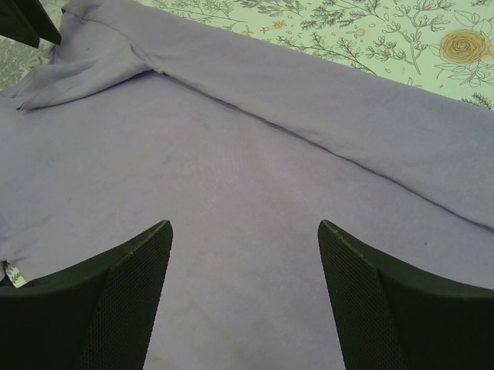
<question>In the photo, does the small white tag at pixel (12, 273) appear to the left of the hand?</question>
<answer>Yes.</answer>
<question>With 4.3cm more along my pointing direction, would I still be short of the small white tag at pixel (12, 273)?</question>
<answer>Yes.</answer>
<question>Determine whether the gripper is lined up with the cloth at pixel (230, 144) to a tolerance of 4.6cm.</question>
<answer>No.</answer>
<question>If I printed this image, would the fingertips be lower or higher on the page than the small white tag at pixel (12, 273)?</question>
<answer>Higher.</answer>
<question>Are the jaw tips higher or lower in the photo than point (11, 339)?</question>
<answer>Higher.</answer>
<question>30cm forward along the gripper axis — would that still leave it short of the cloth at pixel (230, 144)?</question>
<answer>No.</answer>
